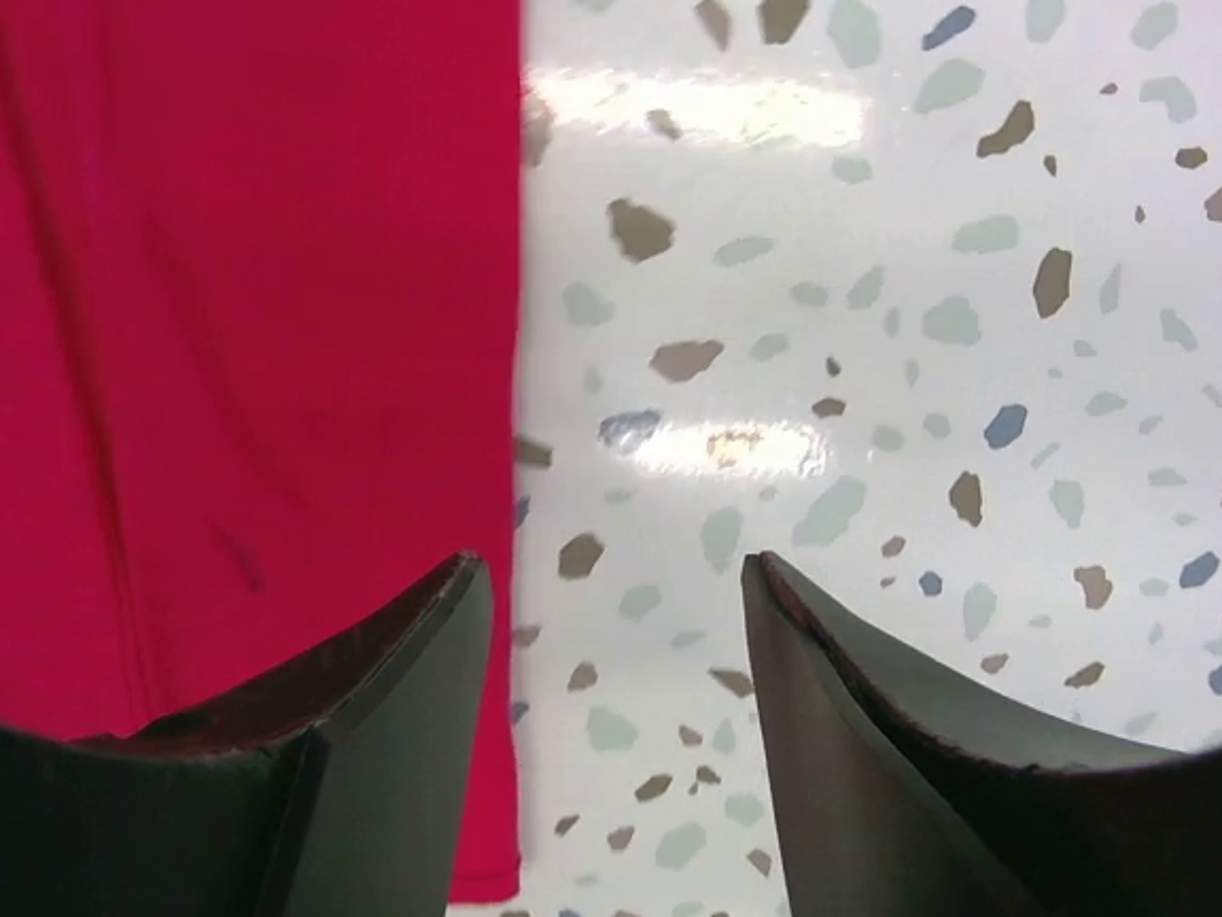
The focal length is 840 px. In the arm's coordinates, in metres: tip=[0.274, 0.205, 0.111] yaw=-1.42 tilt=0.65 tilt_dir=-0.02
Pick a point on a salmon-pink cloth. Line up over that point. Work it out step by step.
Salmon-pink cloth: pixel (225, 170)
Where the gripper would land: (573, 453)
Gap right in the picture ≈ -0.086 m
Gap up in the picture ≈ 0.077 m
Picture right, in the arm's axes = (cos(yaw), sin(yaw)) = (cos(-1.42), sin(-1.42)) = (0.150, -0.989)
Picture up, in the arm's axes = (-sin(yaw), cos(yaw)) = (0.989, 0.150)
Move = gap right · picture right + gap up · picture up = -0.086 · (0.150, -0.989) + 0.077 · (0.989, 0.150) = (0.063, 0.097) m
Target = tip + move = (0.274, 0.205) + (0.063, 0.097) = (0.337, 0.302) m
Length of the move = √(0.063² + 0.097²) = 0.116 m
Lined up to begin with (within 0.02 m)? 0.116 ≥ 0.02, so no
